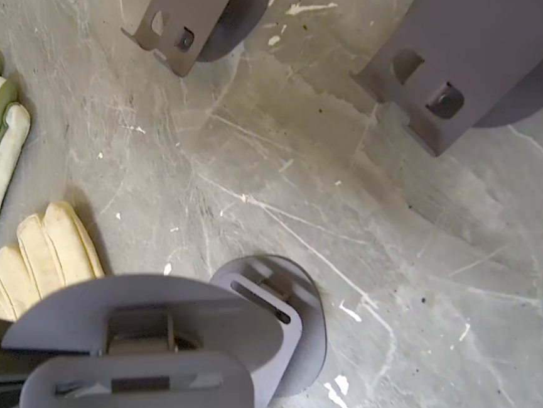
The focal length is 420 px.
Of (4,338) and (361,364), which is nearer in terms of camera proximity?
(4,338)

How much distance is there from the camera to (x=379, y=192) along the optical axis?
25.3 cm

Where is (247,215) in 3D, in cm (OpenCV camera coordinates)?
(-1.7, 0.8, 27.7)

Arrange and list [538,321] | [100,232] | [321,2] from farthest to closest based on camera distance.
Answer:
[100,232] → [321,2] → [538,321]

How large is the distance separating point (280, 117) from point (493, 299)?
0.477ft

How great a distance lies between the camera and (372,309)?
0.817ft

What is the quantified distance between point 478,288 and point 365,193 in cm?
7.1

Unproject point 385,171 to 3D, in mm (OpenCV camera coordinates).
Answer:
(60, -16, 253)

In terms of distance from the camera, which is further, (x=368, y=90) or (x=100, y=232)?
(x=100, y=232)

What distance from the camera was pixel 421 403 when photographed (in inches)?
9.37

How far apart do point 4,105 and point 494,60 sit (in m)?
0.365

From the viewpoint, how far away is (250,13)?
0.286 m

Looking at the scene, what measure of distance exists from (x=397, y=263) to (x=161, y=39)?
200mm

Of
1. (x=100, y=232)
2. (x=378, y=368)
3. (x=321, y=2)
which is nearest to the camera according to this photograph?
(x=378, y=368)

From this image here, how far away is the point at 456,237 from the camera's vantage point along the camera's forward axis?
23.9 centimetres

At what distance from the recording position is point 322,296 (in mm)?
258

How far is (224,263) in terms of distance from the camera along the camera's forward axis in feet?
0.916

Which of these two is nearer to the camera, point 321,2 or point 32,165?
point 321,2

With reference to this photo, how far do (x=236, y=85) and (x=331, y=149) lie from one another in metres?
0.076

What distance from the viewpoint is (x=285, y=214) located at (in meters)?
0.270

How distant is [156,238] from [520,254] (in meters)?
0.213

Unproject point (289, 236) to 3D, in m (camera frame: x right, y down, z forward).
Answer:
(0.009, 0.019, 0.268)

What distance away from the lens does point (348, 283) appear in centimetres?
25.4
